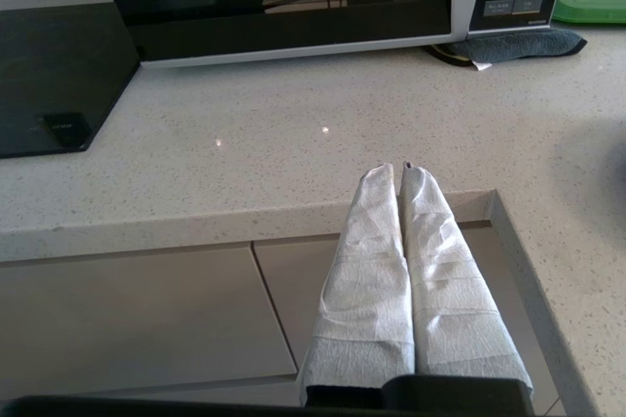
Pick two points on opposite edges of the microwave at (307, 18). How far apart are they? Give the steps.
Physical size ~ 48.2 cm
Edge pixels: (122, 18), (550, 18)
Size in pixels = 550 - 122 = 428 px
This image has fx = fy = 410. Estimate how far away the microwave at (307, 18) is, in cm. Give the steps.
Distance from the camera = focal length * physical size / size in pixels = 410 * 48.2 / 428 = 46.2 cm
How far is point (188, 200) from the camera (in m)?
0.358
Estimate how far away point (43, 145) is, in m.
0.423
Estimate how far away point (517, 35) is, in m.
0.490
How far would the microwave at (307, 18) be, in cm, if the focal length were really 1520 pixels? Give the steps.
Distance from the camera = focal length * physical size / size in pixels = 1520 * 48.2 / 428 = 171.2 cm
